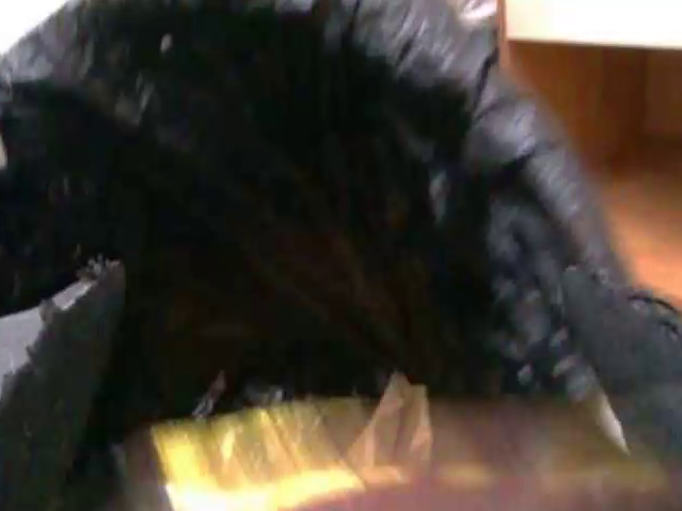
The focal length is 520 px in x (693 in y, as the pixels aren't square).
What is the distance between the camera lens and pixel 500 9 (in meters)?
0.674

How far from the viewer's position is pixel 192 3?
0.197m

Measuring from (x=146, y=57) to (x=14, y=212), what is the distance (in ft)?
0.282

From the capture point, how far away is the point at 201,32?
20.4cm

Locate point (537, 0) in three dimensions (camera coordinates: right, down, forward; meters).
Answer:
(0.222, -0.218, 0.623)

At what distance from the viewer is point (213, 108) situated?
0.216m

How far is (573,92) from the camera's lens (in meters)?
0.792

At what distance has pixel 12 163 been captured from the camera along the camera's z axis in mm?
212

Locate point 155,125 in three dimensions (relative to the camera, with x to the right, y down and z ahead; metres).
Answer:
(-0.079, -0.042, 0.217)

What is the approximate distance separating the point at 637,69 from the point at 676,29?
40.9cm

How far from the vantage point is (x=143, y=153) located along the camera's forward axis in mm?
223

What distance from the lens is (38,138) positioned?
0.212 m

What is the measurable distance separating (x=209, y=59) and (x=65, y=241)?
9.8 centimetres

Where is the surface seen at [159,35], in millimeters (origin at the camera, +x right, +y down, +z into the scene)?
(-73, -66, 205)

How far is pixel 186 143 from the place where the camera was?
0.221 meters
